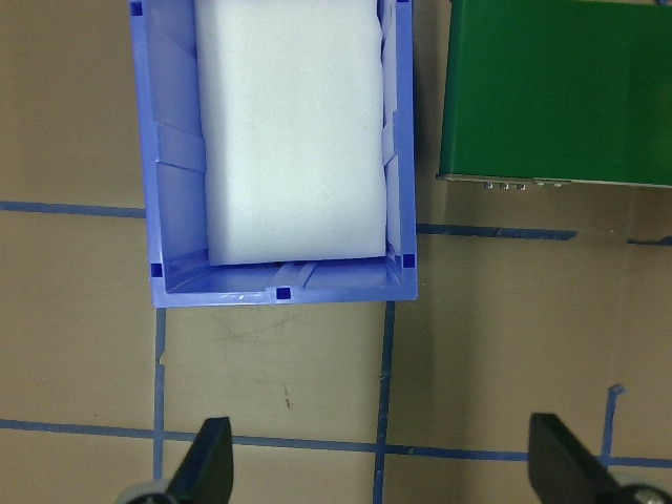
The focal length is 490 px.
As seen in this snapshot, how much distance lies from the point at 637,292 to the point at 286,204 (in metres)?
0.371

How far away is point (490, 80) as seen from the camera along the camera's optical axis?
417 mm

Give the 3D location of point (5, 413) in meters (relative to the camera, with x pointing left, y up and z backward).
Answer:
(0.373, -0.179, -0.538)

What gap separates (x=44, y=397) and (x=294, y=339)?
286mm

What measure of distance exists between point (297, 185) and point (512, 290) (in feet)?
0.809

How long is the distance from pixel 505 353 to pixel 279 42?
0.384m

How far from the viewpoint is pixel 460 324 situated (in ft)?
1.675

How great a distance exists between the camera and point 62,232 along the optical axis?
0.515 metres

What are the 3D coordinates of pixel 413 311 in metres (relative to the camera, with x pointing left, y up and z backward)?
(-0.077, -0.062, -0.511)

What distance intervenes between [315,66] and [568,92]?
8.86 inches

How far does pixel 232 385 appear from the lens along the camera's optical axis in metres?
0.526

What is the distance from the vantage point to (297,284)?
38.4 centimetres

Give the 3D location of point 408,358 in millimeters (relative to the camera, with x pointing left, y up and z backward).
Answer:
(-73, -113, -516)

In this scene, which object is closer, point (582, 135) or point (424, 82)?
point (582, 135)

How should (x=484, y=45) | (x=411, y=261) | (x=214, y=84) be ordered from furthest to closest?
(x=214, y=84), (x=484, y=45), (x=411, y=261)

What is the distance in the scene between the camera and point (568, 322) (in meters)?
0.506

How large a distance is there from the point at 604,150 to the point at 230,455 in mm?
408

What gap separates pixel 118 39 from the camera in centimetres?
49.2

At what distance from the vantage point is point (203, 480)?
113mm

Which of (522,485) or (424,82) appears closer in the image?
(424,82)

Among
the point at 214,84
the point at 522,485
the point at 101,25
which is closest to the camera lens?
the point at 214,84

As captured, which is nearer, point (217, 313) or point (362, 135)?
point (362, 135)

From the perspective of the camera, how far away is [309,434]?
1.734 ft
